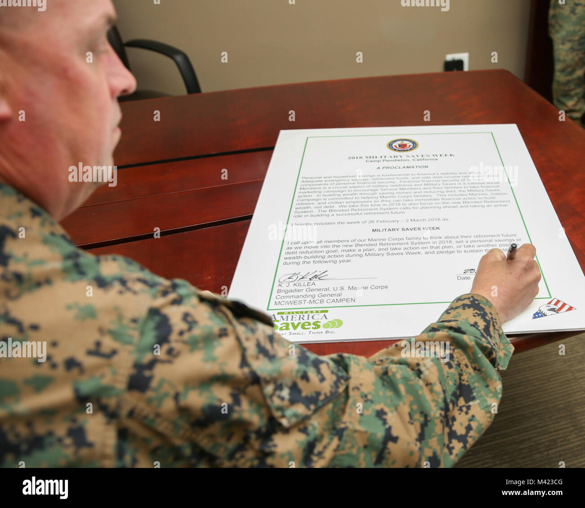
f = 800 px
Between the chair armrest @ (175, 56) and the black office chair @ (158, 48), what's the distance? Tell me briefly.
Roughly 0.16 m in a straight line.
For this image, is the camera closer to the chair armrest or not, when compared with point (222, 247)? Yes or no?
No
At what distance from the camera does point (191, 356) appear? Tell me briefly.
It's about 1.12 m away.
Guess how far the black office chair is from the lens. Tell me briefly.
It's about 2.91 m away.
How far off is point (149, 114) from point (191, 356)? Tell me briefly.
1.33 m
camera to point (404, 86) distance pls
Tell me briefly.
It's 2.27 m away.
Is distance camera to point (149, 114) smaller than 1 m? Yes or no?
No
